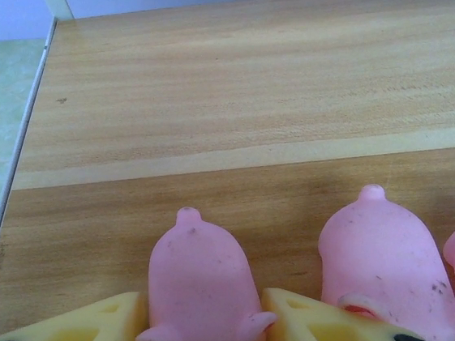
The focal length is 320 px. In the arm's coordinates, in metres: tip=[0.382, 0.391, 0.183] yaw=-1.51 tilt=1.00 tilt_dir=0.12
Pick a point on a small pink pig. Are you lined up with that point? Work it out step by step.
Small pink pig: pixel (199, 283)
Going straight down, the gripper lands at: (203, 305)
Offset right in the image: about 0.001 m
Offset up in the image: about 0.002 m
Image right, in the arm's axes = (cos(yaw), sin(yaw)) = (cos(-1.51), sin(-1.51)) = (0.061, -0.998)
Image up, in the arm's axes = (-sin(yaw), cos(yaw)) = (0.998, 0.061)
Move = offset right * image right + offset up * image up = 0.001 * (0.061, -0.998) + 0.002 * (0.998, 0.061) = (0.002, -0.001) m
New position = tip + move = (0.382, 0.391) + (0.002, -0.001) = (0.384, 0.390) m
Distance to move = sqrt(0.002^2 + (-0.001)^2) = 0.002 m
Lined up (within 0.02 m)? 0.002 < 0.02, so yes
